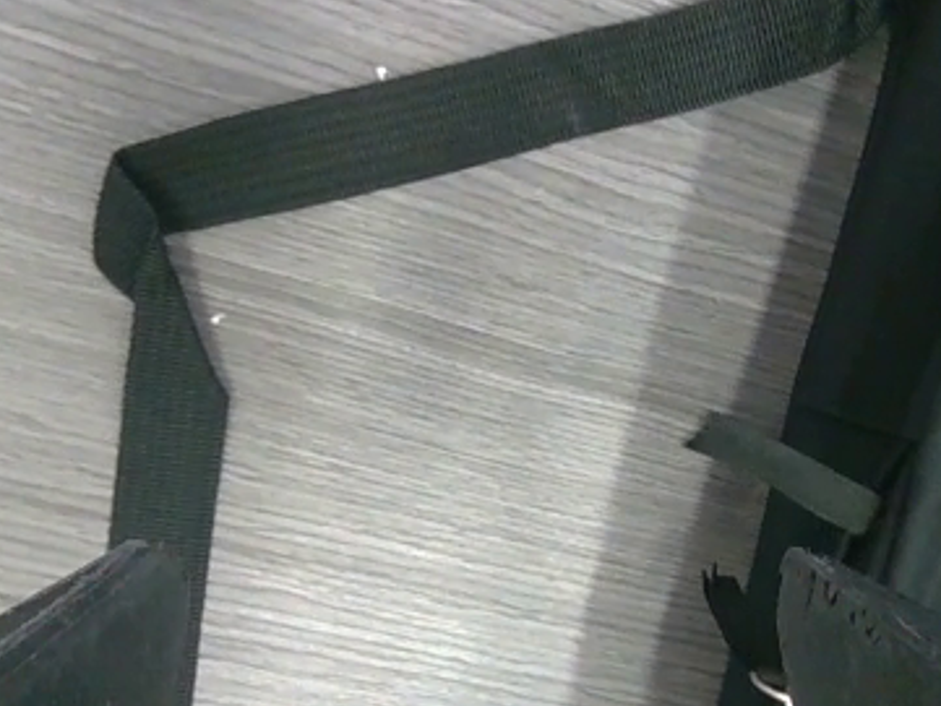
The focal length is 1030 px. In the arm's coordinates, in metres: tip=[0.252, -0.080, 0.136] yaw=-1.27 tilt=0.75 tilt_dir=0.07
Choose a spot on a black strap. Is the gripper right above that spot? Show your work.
Black strap: at (319, 149)
Where the gripper would land: (384, 450)
Offset right in the picture ≈ -0.016 m
Offset up in the picture ≈ 0.075 m
Picture right, in the arm's axes = (cos(yaw), sin(yaw)) = (cos(-1.27), sin(-1.27)) = (0.296, -0.955)
Picture up, in the arm's axes = (-sin(yaw), cos(yaw)) = (0.955, 0.296)
Move = offset right × picture right + offset up × picture up = -0.016 × (0.296, -0.955) + 0.075 × (0.955, 0.296) = (0.067, 0.037) m
Goal = tip + move = (0.252, -0.080) + (0.067, 0.037) = (0.319, -0.043) m
Length of the move = √(0.067² + 0.037²) = 0.077 m
Lined up (within 0.02 m)? 0.077 ≥ 0.02, so no
